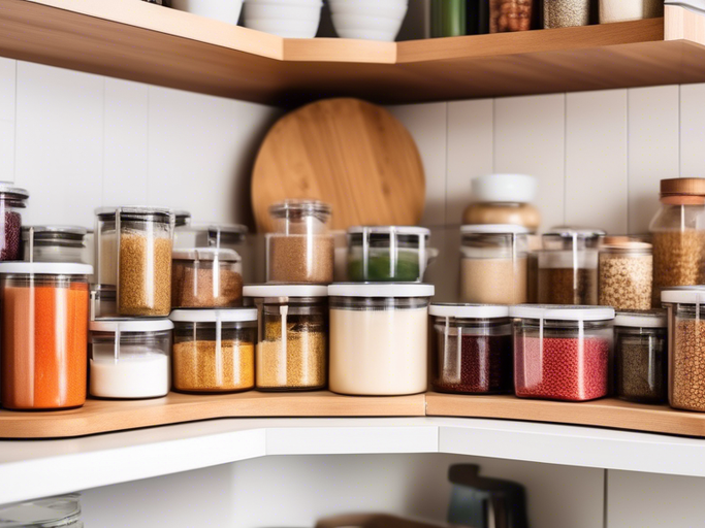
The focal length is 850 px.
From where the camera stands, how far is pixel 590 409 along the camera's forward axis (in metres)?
1.06

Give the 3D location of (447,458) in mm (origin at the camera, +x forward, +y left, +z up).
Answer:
(1295, -146, -298)

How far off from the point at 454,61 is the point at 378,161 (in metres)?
0.29

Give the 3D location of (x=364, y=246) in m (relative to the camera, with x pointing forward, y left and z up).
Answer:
(1.26, -0.02, 0.03)

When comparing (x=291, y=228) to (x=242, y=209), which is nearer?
(x=291, y=228)

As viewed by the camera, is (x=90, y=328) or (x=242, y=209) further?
(x=242, y=209)

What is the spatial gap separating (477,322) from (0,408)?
62 centimetres

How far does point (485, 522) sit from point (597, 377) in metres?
0.31

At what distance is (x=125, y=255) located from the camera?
114 cm

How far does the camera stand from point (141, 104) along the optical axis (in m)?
1.39

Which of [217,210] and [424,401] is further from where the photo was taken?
[217,210]

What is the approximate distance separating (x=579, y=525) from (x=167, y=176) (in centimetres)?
85

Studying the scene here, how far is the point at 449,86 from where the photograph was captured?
1425 millimetres

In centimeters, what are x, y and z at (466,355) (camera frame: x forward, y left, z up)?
(116, -16, -13)

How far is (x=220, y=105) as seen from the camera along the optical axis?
1.49 metres

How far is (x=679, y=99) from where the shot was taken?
1.36 m

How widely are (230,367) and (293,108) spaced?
605 mm

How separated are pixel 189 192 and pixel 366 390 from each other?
517 mm

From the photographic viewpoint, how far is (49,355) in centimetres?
104

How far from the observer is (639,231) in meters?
1.38

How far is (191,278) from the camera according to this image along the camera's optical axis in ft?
3.96
